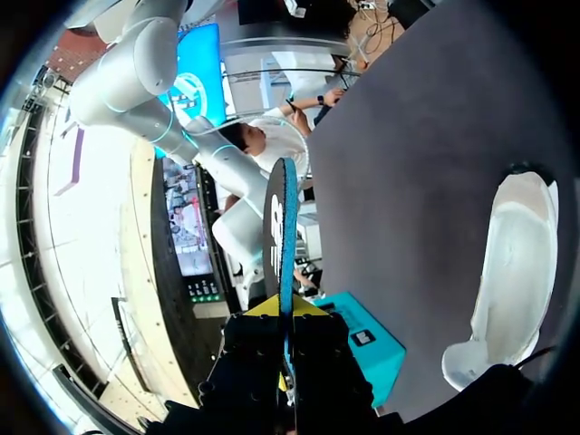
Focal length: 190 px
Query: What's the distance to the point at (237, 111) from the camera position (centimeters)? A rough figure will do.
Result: ~355 cm
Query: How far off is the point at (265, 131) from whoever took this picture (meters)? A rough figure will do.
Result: ~1.11 m
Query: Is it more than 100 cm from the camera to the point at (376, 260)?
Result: No
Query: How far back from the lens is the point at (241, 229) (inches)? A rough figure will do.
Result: ~14 in
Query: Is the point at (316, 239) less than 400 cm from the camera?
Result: Yes
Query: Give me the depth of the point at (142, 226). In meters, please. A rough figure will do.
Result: ~4.61 m
